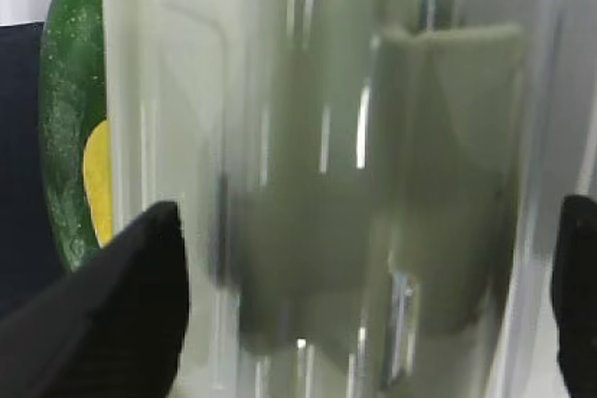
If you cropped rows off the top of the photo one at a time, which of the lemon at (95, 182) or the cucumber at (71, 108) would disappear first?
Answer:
the cucumber
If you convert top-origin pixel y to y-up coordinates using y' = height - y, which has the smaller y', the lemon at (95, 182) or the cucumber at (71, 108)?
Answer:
the lemon
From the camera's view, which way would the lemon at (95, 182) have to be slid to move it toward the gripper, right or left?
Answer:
right
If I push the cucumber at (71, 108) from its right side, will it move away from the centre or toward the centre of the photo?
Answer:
away from the centre
